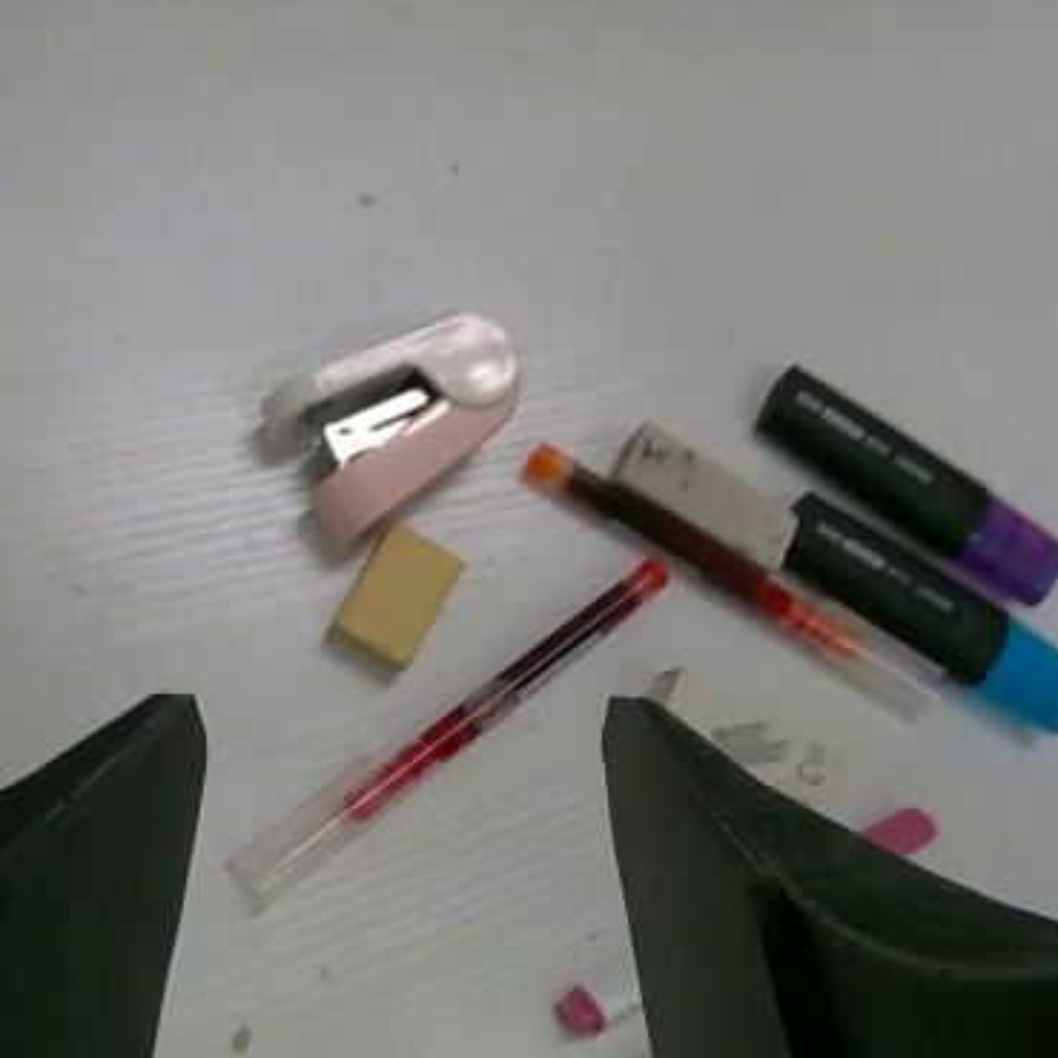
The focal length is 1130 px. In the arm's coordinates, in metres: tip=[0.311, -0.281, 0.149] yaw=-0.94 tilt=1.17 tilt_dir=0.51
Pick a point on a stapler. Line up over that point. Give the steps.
Stapler: pixel (394, 414)
Going straight down, the gripper lands at: (265, 799)
Offset right in the image: about 0.026 m
Offset up in the image: about 0.097 m
Image right, in the arm's axes = (cos(yaw), sin(yaw)) = (cos(-0.94), sin(-0.94)) = (0.590, -0.808)
Image up, in the arm's axes = (-sin(yaw), cos(yaw)) = (0.808, 0.590)
Move = offset right * image right + offset up * image up = 0.026 * (0.590, -0.808) + 0.097 * (0.808, 0.590) = (0.094, 0.036) m
New position = tip + move = (0.311, -0.281) + (0.094, 0.036) = (0.405, -0.245) m
Distance to move = sqrt(0.094^2 + 0.036^2) = 0.101 m
Already lined up (within 0.02 m)? 0.101 >= 0.02, so no
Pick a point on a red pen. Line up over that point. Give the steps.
Red pen: pixel (293, 850)
Going straight down, the gripper lands at: (265, 799)
Offset right in the image: about 0.008 m
Offset up in the image: about -0.012 m
Image right, in the arm's axes = (cos(yaw), sin(yaw)) = (cos(-0.94), sin(-0.94)) = (0.590, -0.808)
Image up, in the arm's axes = (-sin(yaw), cos(yaw)) = (0.808, 0.590)
Move = offset right * image right + offset up * image up = 0.008 * (0.590, -0.808) + (-0.012) * (0.808, 0.590) = (-0.005, -0.014) m
New position = tip + move = (0.311, -0.281) + (-0.005, -0.014) = (0.306, -0.295) m
Distance to move = sqrt((-0.005)^2 + (-0.014)^2) = 0.015 m
Already lined up (within 0.02 m)? 0.015 < 0.02, so yes
